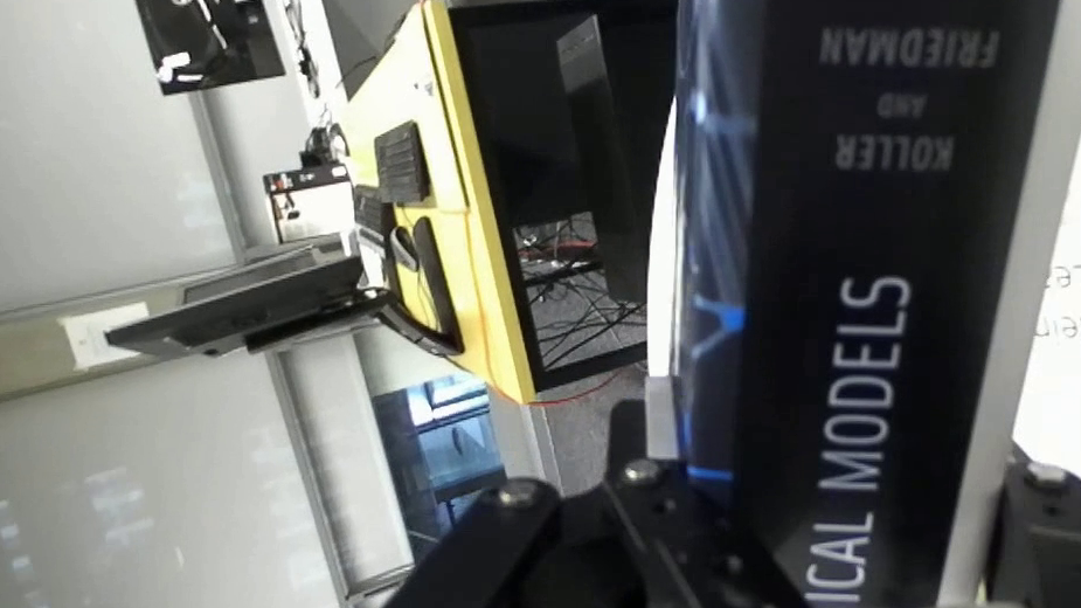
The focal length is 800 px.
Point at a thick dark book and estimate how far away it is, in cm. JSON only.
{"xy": [891, 29], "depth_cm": 9.4}
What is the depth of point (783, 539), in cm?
12.3
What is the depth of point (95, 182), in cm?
314.2
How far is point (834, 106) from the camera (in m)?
0.098
